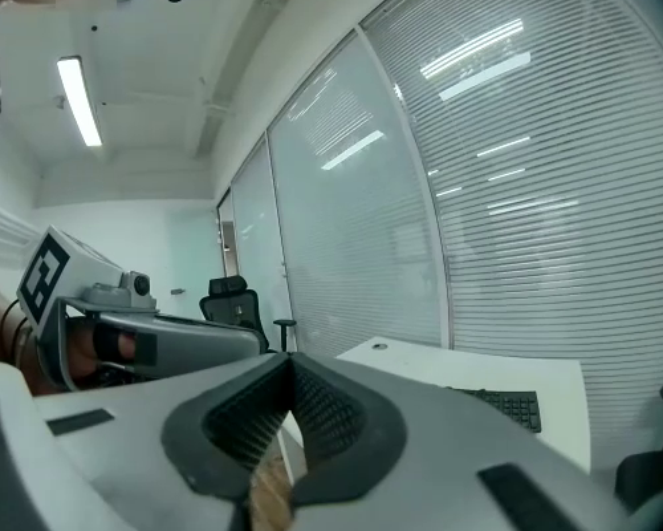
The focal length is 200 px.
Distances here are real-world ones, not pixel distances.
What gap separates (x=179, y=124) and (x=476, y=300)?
145.80 inches

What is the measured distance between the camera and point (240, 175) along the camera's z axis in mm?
1886

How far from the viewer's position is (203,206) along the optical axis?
2.615 meters

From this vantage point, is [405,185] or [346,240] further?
[346,240]

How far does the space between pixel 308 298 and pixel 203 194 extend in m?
2.666

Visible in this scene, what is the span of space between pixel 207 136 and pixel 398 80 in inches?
121.10

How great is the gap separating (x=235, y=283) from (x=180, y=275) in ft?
5.016

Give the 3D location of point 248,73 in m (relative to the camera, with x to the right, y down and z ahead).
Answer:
(-0.839, -2.143, 1.532)

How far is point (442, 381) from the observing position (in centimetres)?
49.8

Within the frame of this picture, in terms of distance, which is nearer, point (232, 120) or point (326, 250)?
point (326, 250)

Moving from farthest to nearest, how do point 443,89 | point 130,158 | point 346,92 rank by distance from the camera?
point 130,158, point 346,92, point 443,89

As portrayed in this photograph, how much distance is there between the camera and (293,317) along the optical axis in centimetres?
143.2

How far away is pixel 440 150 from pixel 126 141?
3.945 metres

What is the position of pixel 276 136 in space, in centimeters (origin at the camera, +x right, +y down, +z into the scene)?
(-40.1, -100.8, 132.9)

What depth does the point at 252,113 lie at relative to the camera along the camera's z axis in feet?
5.118

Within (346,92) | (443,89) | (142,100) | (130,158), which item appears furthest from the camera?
(130,158)

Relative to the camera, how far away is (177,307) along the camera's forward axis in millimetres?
2213

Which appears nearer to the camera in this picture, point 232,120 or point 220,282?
point 220,282

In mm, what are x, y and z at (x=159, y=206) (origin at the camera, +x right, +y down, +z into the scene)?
(-2494, -843, 2195)

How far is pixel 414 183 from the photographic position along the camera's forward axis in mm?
712

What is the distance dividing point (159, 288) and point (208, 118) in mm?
2545

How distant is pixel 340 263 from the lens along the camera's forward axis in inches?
41.11

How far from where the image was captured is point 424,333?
761 millimetres
